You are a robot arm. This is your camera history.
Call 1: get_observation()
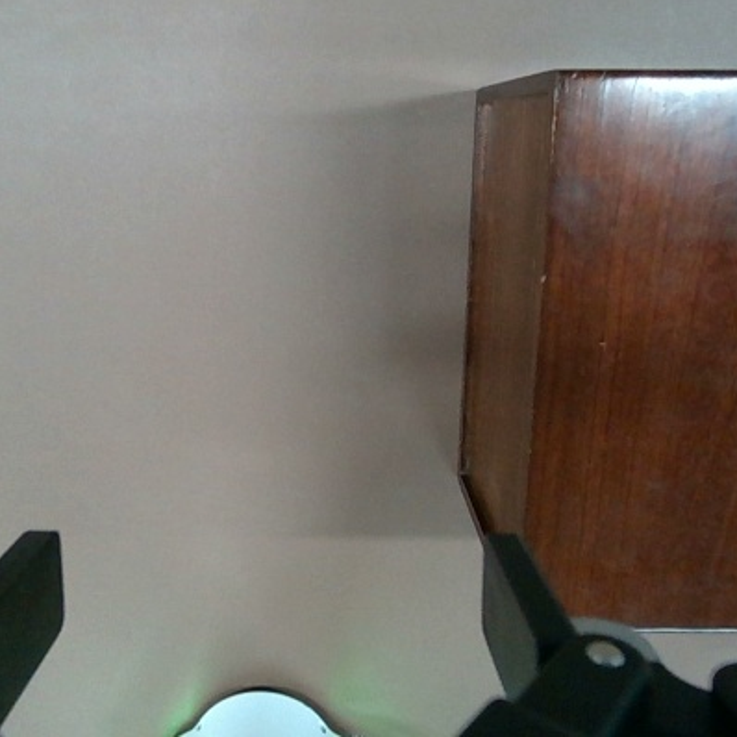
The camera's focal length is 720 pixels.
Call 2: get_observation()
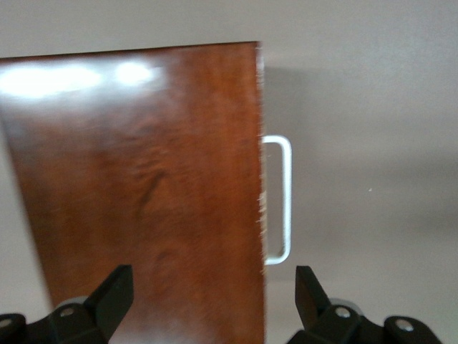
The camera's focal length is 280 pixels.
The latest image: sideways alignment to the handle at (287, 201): right: 4 inches
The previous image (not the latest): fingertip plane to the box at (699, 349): 10 inches
